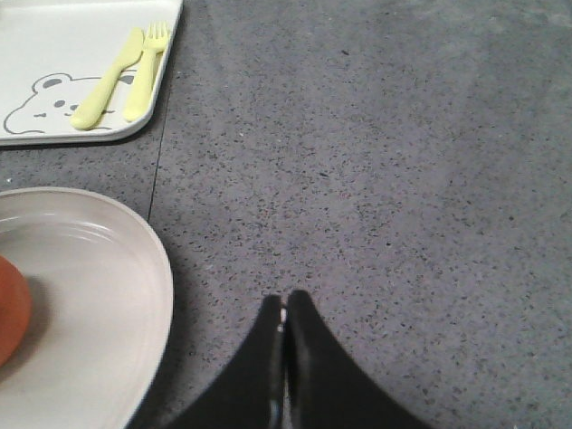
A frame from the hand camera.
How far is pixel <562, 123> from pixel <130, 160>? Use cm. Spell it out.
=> thirty-four centimetres
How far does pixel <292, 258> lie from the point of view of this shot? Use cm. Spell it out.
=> twenty-eight centimetres
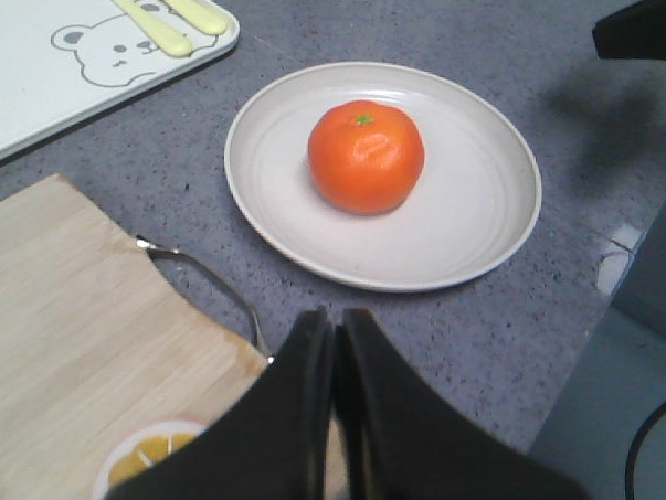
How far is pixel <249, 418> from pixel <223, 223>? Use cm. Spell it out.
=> twenty-six centimetres
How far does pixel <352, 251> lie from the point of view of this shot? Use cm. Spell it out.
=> thirty-two centimetres
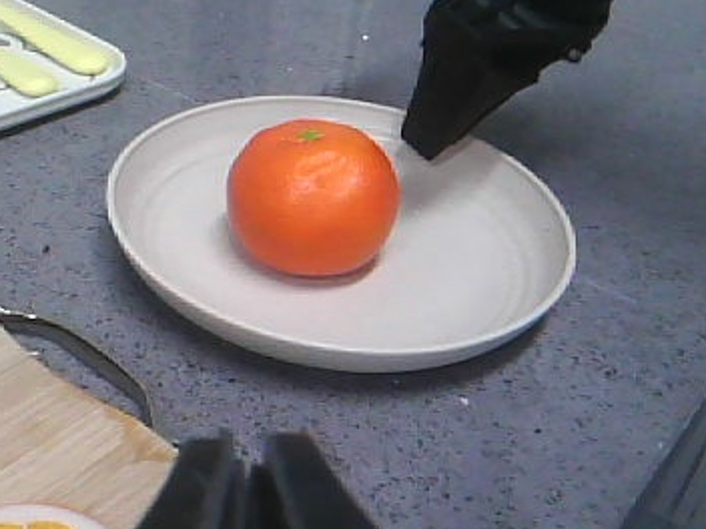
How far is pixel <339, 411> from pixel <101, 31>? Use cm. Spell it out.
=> thirty-five centimetres
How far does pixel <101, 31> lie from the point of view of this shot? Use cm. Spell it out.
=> sixty centimetres
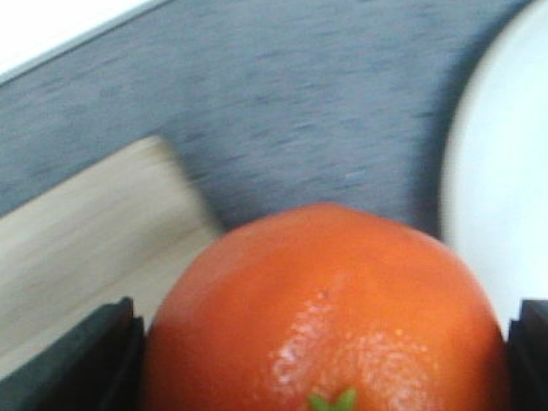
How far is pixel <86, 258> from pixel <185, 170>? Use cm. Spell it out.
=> five centimetres
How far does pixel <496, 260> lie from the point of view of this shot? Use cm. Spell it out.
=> twenty-three centimetres
